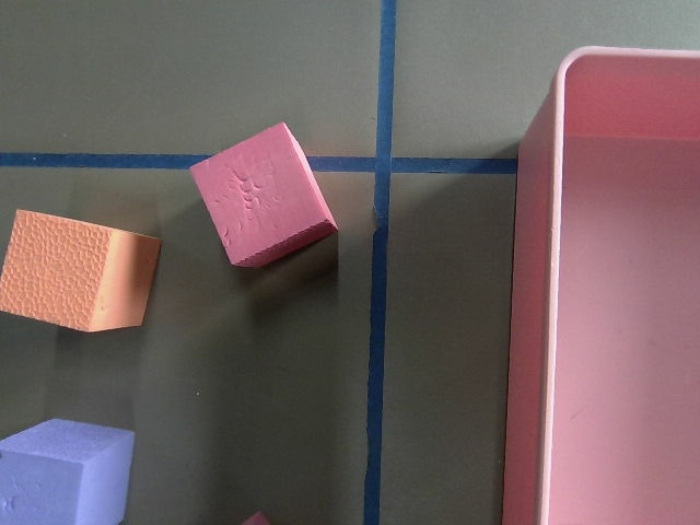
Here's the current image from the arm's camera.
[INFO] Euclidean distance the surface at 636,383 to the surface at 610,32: 0.227 m.
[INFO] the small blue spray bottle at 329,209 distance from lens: Small blue spray bottle not found.
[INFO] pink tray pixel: 614,328
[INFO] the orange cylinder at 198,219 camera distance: Not in frame.
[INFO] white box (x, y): Can't see any white box.
